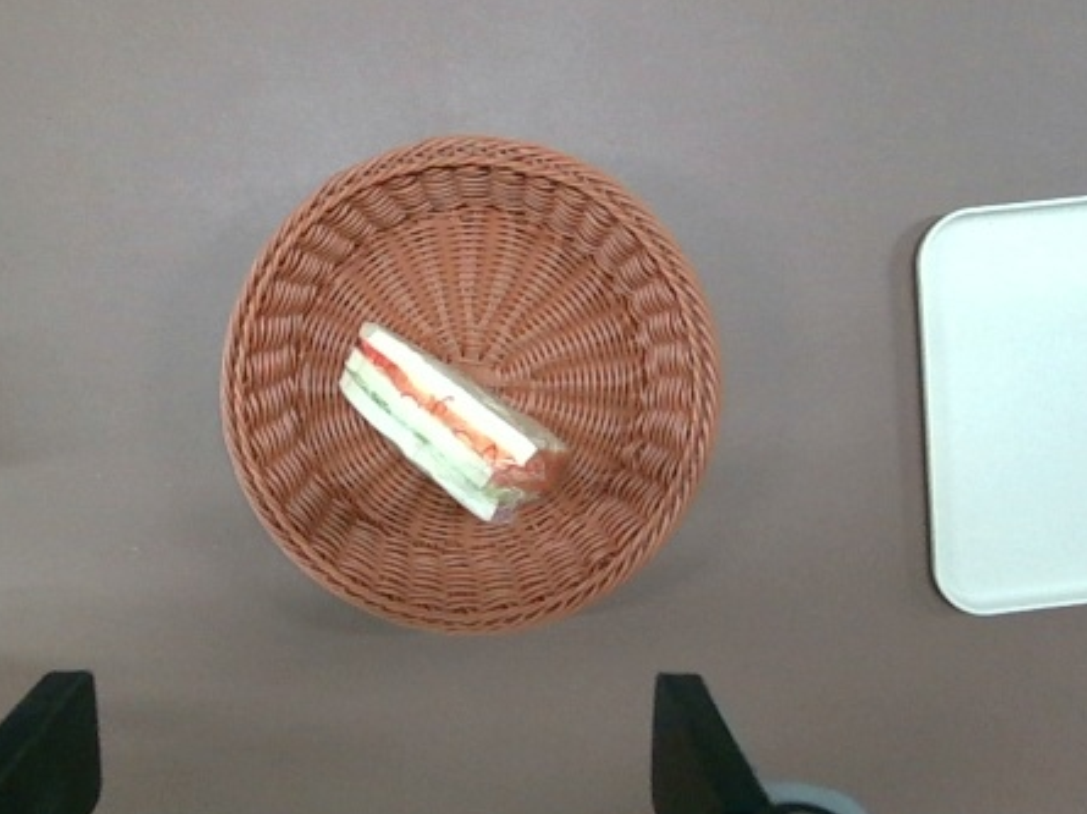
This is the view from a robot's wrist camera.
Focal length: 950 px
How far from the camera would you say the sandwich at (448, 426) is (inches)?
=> 20.2 in.
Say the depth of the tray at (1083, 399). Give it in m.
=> 0.614 m.
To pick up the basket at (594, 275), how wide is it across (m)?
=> 0.292 m.
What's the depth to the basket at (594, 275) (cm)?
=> 59.1 cm.
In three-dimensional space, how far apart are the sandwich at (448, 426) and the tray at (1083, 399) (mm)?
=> 426 mm.
